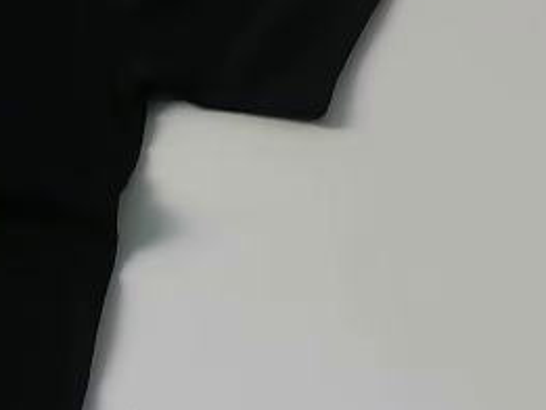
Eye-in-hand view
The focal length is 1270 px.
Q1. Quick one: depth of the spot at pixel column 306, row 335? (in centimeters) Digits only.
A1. 44.8

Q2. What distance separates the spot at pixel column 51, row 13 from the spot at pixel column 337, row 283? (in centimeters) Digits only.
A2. 18.4

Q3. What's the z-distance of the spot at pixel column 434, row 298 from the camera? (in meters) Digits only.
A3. 0.464

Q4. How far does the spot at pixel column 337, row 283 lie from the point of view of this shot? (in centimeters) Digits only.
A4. 46.5

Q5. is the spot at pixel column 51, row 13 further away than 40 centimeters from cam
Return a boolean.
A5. True

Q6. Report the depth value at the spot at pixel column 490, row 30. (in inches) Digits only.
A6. 22.4

